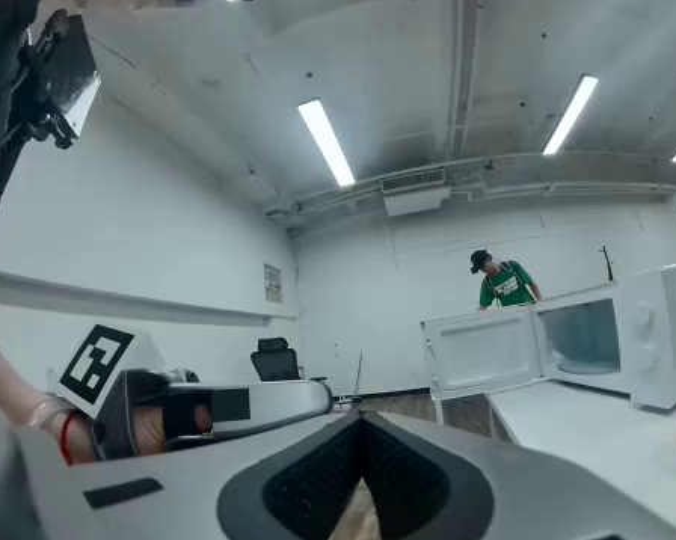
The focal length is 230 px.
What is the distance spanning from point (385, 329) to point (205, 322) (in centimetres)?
240.1

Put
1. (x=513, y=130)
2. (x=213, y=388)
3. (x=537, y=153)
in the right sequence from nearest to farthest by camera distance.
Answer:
(x=213, y=388) → (x=537, y=153) → (x=513, y=130)

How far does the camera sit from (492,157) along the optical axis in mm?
2490

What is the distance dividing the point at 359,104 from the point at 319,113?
2.538 ft

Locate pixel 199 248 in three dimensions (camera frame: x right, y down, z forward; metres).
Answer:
(-1.409, -0.250, 2.198)

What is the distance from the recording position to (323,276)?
151.59 inches

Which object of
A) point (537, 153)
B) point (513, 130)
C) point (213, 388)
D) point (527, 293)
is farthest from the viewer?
point (513, 130)

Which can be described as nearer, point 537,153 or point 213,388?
point 213,388

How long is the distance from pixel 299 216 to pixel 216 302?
2111 millimetres

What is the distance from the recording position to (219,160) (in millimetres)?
2501

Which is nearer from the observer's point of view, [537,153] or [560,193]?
[537,153]

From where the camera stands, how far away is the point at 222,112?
2.083m

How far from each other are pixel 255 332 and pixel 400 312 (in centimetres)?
206.7

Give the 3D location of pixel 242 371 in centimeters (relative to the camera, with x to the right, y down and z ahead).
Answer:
(-111.8, 112.7, 235.8)

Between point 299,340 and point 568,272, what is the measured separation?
14.725ft

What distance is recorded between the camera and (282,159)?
283.5cm

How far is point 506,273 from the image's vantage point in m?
1.993

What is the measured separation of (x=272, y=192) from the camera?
3191 mm

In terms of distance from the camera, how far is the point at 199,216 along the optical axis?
2.271m

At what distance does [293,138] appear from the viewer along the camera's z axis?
8.388ft

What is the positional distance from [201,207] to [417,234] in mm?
2971

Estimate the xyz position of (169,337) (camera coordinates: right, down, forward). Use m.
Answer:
(-1.462, 0.528, 1.697)

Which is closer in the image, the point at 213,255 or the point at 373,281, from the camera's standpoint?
the point at 213,255
